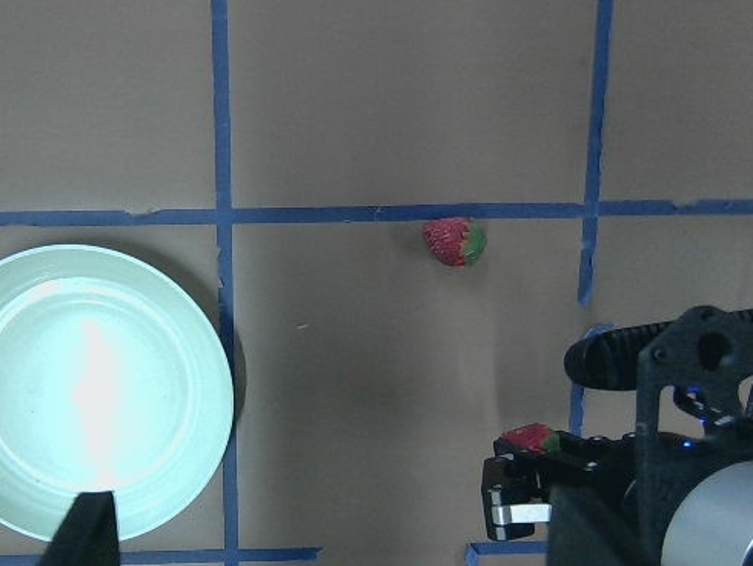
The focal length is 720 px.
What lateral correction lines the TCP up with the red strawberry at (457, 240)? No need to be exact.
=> 4 inches right to line up with the red strawberry at (457, 240).
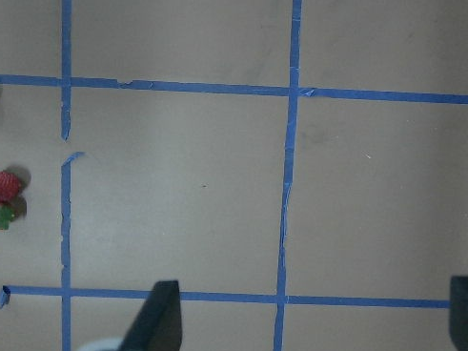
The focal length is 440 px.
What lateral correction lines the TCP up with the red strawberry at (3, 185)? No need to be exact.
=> 12 inches left to line up with the red strawberry at (3, 185).
